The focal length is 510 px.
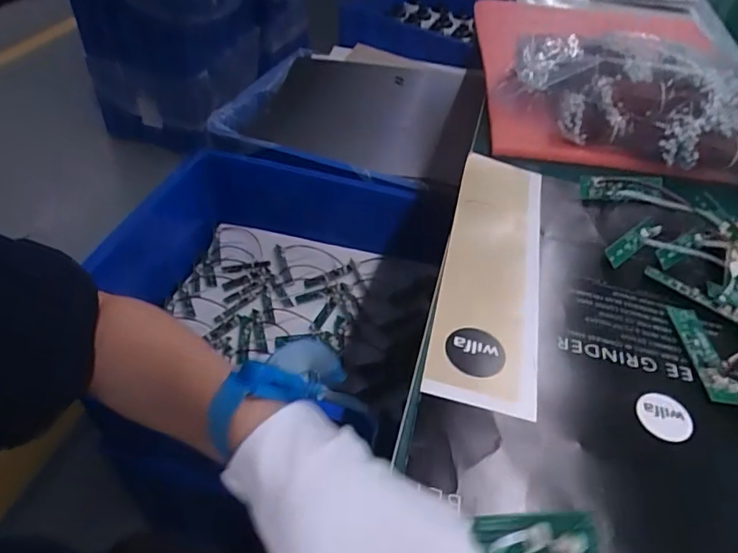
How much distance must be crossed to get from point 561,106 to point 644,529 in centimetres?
43.4

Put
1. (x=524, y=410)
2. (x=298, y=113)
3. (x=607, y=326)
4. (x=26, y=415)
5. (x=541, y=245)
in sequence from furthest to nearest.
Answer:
(x=298, y=113), (x=541, y=245), (x=607, y=326), (x=524, y=410), (x=26, y=415)

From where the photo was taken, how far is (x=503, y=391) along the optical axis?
34.0 cm

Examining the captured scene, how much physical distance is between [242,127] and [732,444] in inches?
34.68

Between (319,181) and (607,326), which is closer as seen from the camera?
(607,326)

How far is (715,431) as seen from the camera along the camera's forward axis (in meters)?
0.338

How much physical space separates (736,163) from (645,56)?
0.498 ft

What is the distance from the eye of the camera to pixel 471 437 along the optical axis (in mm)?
316

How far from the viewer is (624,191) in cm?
51.1

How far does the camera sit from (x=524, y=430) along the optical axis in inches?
12.61

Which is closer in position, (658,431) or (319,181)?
(658,431)

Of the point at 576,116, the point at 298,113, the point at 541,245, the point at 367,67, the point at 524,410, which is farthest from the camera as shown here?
the point at 367,67

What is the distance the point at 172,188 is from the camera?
912mm

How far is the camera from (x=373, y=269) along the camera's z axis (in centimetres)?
88.1

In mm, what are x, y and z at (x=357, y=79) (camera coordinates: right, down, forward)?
(-25, -422, 1098)

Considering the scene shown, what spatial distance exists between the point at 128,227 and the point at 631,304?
831 millimetres

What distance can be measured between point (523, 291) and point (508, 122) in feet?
0.838

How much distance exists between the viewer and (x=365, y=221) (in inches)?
33.90

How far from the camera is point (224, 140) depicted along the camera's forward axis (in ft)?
2.918

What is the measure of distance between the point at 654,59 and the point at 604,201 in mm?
191

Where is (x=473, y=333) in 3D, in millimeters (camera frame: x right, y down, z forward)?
(75, 41, 374)

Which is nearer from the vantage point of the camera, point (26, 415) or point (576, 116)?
point (26, 415)

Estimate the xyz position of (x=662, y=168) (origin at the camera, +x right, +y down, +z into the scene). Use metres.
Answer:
(0.315, -0.117, 0.560)
